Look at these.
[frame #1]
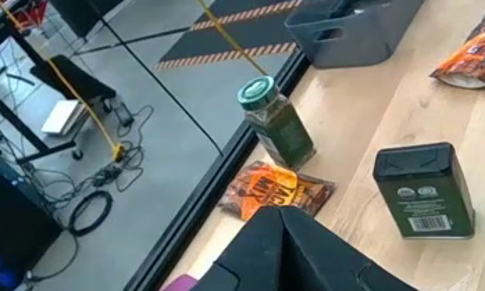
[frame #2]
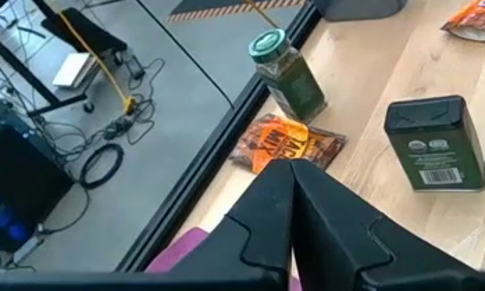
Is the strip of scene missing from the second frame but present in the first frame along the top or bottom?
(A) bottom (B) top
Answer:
B
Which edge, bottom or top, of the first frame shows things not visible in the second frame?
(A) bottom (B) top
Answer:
B
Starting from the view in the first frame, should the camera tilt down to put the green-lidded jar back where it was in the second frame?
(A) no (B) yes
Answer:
B
